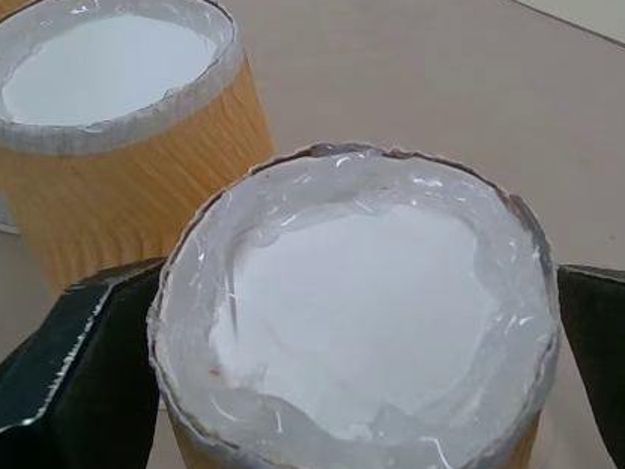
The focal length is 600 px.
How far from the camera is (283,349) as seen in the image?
0.237 feet

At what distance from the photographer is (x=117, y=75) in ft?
0.384

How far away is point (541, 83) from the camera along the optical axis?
0.796 feet

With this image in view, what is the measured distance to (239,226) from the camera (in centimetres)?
8.4

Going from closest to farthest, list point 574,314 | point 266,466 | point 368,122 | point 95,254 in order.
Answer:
point 266,466 → point 574,314 → point 95,254 → point 368,122

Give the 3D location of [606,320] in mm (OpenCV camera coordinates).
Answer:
(43, 13, 86)

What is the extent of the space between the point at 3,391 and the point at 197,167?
0.199 ft

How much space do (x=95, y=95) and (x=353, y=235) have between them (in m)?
0.060

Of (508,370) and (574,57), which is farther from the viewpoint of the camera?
(574,57)

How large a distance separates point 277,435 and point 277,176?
0.038 m

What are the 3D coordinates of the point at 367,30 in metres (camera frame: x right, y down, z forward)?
(0.025, -0.093, 0.274)

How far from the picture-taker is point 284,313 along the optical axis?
0.076m

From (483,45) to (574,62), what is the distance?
0.039 m

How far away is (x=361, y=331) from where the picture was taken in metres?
0.074

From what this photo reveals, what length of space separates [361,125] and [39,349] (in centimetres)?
17.7

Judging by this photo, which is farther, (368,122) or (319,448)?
(368,122)

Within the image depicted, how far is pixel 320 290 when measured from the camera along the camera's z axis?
79 millimetres

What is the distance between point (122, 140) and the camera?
104 millimetres

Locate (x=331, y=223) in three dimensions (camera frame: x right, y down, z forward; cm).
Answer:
(0.3, -0.2, 8.7)

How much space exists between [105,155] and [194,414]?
5.6cm

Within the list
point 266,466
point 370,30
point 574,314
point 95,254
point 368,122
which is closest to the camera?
point 266,466

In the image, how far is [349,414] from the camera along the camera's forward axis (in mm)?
66
